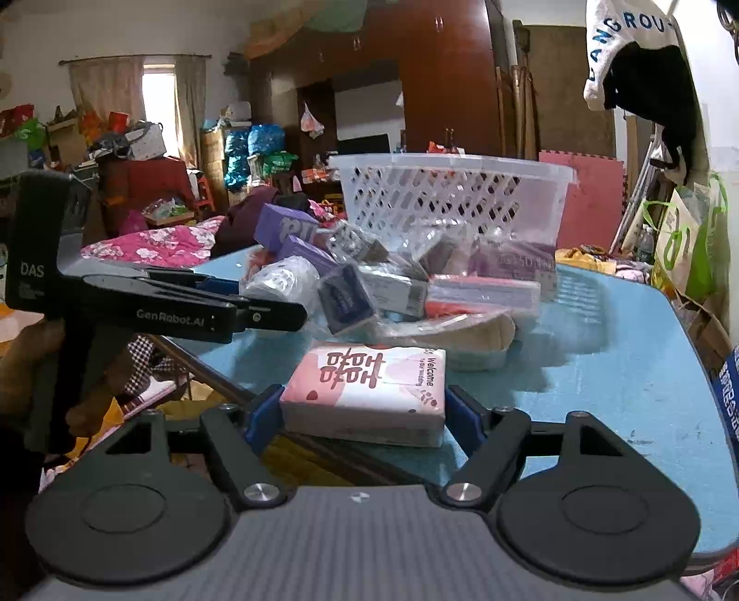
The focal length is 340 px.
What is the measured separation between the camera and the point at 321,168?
10.567ft

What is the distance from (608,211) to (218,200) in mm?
3725

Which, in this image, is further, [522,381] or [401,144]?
[401,144]

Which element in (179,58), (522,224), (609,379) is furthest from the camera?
(179,58)

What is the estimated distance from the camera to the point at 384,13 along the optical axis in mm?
2048

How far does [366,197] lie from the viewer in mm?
380

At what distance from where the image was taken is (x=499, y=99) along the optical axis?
1.967 meters

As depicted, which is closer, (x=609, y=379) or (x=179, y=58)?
(x=609, y=379)

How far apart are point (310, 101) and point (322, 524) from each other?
3685mm

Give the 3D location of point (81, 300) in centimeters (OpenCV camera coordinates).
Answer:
(-14.7, -0.5, 13.3)

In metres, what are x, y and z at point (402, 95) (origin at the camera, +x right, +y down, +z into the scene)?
(0.288, -1.696, 2.346)

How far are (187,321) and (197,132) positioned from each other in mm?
4066

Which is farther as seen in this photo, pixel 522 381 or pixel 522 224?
pixel 522 224

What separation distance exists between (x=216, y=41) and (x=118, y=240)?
3304 mm

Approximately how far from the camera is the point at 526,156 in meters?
2.271

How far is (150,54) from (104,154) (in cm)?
149.7

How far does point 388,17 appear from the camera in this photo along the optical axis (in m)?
2.048

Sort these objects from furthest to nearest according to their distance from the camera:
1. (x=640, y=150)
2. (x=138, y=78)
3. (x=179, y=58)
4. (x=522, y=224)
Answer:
(x=179, y=58), (x=138, y=78), (x=640, y=150), (x=522, y=224)

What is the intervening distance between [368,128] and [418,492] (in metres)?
3.605

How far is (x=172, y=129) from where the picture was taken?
2.990 m

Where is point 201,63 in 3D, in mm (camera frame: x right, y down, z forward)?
(-1916, -2880, 2910)

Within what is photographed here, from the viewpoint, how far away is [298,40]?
101.54 inches

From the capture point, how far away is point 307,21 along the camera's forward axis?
2419 millimetres
